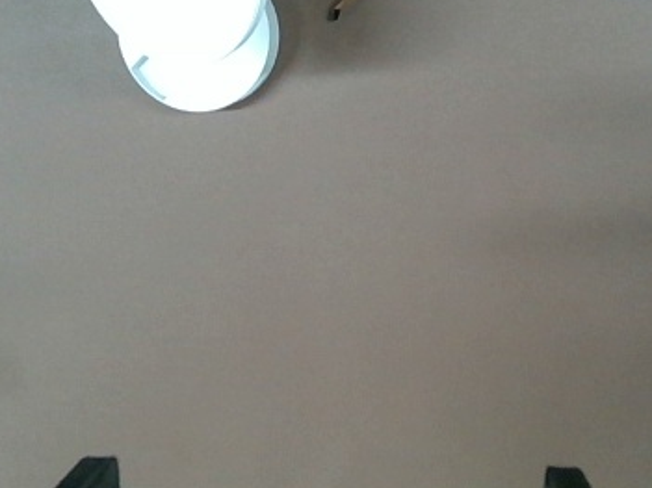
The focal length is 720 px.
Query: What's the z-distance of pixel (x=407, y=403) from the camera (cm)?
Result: ~65.7 cm
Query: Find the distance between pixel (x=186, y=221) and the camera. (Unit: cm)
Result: ~63.1 cm
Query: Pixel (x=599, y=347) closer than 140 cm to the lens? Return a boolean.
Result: true
